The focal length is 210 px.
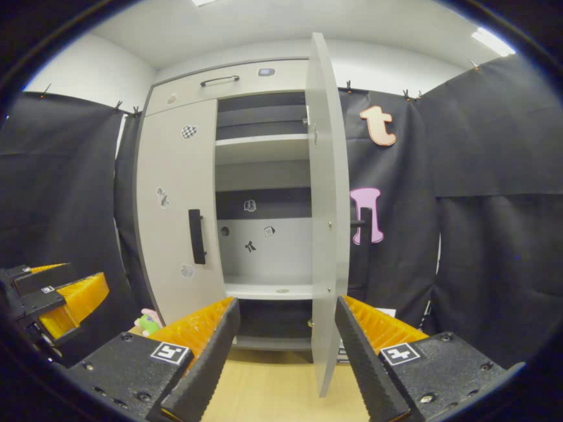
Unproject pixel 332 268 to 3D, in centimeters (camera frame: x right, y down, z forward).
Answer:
(6.0, 7.6, 22.8)

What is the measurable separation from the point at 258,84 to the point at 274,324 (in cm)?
86.5

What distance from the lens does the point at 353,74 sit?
99.6 centimetres

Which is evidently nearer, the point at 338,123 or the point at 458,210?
the point at 338,123

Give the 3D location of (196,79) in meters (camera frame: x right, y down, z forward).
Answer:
(-0.263, -0.463, 0.475)

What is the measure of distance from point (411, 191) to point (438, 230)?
0.31 m

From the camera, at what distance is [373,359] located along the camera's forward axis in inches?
2.40

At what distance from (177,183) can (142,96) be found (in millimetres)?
1292

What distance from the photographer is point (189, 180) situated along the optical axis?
476 millimetres

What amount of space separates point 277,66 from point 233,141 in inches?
11.89

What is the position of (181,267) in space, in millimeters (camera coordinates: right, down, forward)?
(-269, 169, 489)

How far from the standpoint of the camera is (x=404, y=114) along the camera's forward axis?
3.098ft

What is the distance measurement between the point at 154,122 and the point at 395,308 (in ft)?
4.90

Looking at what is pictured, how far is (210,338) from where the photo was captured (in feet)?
0.29

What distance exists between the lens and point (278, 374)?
1.610 feet

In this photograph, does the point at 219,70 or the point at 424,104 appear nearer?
the point at 219,70

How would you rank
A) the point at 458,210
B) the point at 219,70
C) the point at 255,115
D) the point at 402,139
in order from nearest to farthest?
the point at 219,70 < the point at 255,115 < the point at 458,210 < the point at 402,139

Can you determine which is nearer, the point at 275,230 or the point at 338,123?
the point at 338,123

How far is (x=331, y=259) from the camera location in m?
0.24

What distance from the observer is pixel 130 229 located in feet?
3.16

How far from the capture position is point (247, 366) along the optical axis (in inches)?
20.83

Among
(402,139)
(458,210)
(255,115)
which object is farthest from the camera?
(402,139)

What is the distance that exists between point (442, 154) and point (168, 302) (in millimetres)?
1427
